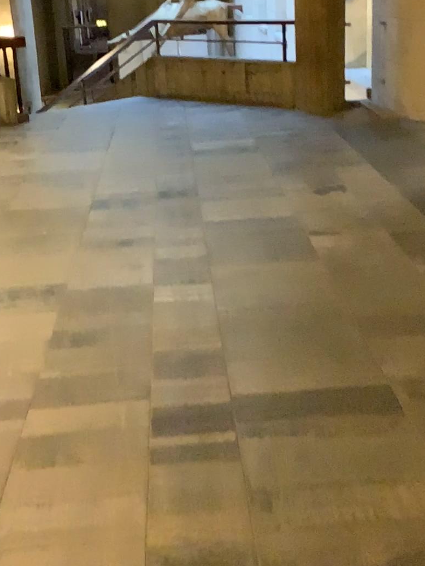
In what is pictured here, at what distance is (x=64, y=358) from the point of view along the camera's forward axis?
3725 millimetres

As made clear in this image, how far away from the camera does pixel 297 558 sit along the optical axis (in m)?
2.43

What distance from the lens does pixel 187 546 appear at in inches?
98.4

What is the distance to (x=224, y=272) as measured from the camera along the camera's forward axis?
4.62m

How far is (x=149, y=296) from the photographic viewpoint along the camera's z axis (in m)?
4.36

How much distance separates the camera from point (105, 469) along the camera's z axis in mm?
2893

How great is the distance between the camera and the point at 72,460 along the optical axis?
295 centimetres

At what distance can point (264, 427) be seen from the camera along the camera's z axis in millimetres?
3093

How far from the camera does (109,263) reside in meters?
4.84
